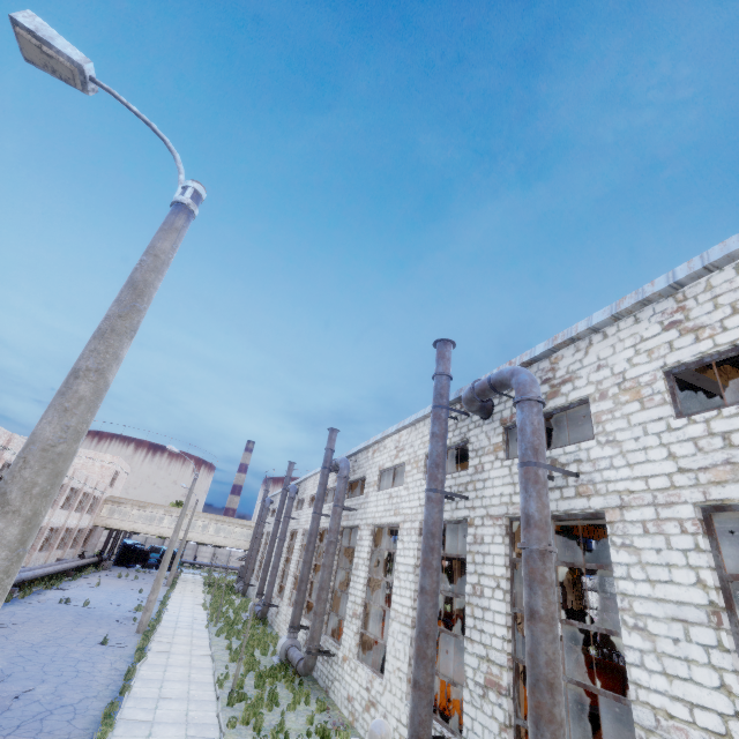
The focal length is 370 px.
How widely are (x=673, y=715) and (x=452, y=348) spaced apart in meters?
10.4

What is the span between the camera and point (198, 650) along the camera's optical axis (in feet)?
63.1

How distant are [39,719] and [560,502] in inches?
614

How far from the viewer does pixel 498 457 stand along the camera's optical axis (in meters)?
10.8

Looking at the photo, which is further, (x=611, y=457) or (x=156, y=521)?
(x=156, y=521)

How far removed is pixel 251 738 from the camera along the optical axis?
11.5 meters

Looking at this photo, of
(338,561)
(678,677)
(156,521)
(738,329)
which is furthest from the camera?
(156,521)

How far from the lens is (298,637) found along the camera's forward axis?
22.0 meters

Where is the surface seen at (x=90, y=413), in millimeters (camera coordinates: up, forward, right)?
(-380, 3154, -2381)

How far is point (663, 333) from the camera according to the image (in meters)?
7.44

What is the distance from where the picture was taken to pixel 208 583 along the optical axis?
4462 cm

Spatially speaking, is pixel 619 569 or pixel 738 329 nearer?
pixel 738 329

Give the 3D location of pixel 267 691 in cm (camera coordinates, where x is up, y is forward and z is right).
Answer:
(-1346, 1547, -428)

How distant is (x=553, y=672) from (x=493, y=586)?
317 cm

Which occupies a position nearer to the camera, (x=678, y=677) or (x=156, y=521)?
(x=678, y=677)

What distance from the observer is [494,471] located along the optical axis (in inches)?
423

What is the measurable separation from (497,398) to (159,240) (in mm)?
10217

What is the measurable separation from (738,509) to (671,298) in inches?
160

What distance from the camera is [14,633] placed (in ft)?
56.8

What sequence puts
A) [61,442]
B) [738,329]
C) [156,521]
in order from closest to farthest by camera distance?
[61,442], [738,329], [156,521]

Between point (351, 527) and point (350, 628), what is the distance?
4781 mm

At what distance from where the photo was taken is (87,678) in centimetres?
1380

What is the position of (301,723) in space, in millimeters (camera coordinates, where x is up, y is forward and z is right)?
(-12511, 13062, -2388)
